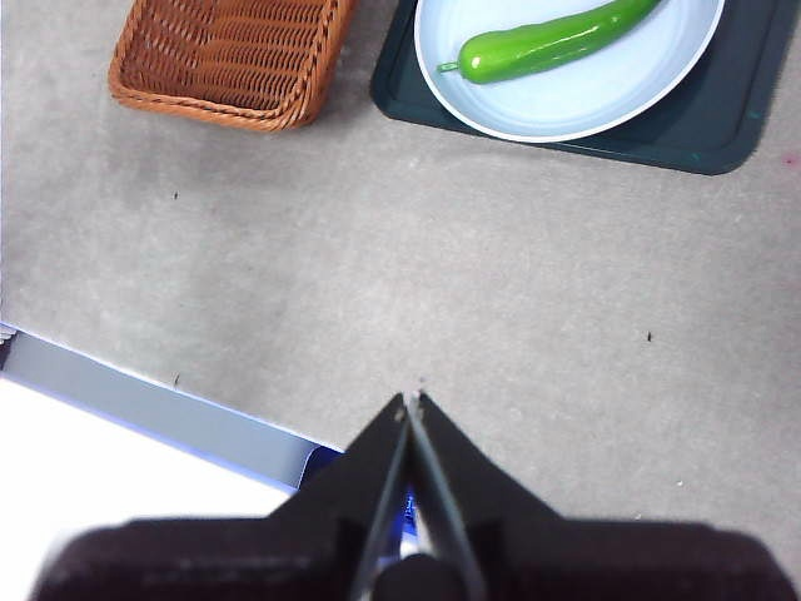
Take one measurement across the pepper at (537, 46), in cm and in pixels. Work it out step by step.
Actual span ≈ 13.7 cm
Endpoints: (438, 71), (642, 20)
Apparent span = √((642 - 438)² + (71 - 20)²) = 210 px
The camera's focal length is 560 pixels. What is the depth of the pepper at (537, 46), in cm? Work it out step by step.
Depth = focal length × actual span / apparent span = 560 × 13.7 / 210 = 36.5 cm
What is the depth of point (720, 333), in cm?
33.3
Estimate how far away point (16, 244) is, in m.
0.540
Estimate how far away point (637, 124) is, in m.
0.372
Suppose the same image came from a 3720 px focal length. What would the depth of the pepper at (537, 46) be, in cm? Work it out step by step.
Depth = focal length × actual span / apparent span = 3720 × 13.7 / 210 = 242.7 cm
